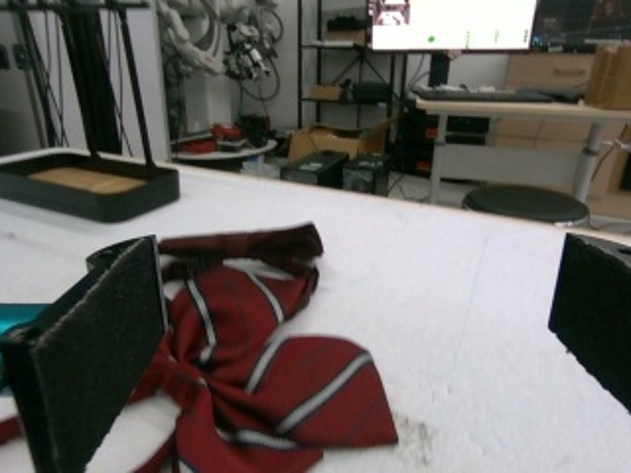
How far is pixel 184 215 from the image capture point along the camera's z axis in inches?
16.22

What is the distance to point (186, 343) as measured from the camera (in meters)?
0.204

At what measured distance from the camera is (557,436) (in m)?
0.182

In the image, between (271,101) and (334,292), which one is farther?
(271,101)

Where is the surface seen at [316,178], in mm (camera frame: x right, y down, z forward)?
(3, -227, 1673)

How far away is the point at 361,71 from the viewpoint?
124.32 inches

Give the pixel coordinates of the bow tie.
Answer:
(263, 371)

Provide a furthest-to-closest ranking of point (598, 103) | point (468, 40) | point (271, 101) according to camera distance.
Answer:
point (271, 101), point (468, 40), point (598, 103)

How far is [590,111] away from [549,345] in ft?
4.348

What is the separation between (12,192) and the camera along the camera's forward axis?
0.437 m

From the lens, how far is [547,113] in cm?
130.2

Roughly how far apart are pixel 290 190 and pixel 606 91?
1.252 metres

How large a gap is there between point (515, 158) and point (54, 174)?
170.6 cm

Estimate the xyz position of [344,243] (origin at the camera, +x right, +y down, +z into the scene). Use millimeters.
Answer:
(24, 6, 359)

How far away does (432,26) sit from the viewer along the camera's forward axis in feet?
5.174

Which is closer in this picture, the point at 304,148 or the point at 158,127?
the point at 158,127

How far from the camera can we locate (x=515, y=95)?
1.461m

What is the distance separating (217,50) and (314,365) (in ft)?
9.900
